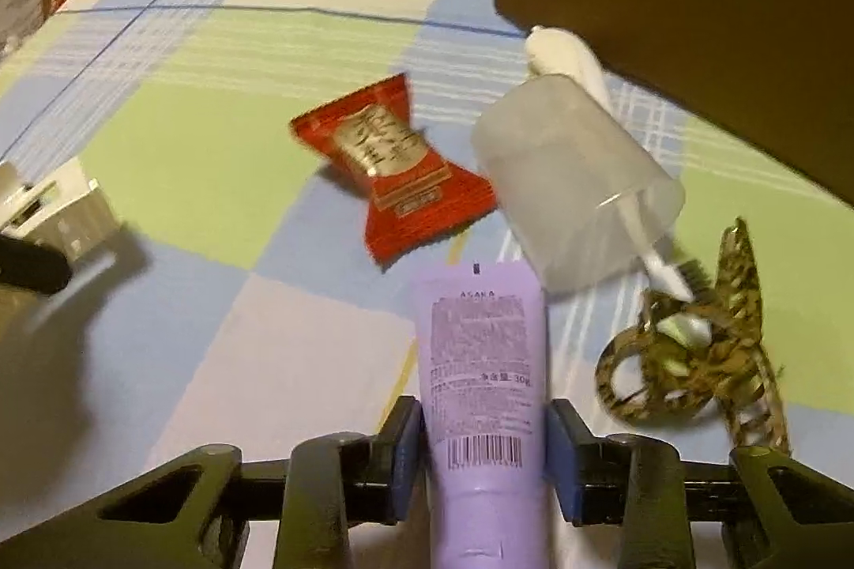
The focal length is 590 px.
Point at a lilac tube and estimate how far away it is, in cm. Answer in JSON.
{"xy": [477, 315], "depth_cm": 13.0}
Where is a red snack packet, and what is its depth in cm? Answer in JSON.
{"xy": [420, 194], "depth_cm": 20.4}
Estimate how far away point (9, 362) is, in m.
0.186
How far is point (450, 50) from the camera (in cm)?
28.3
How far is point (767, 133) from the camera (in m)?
0.225
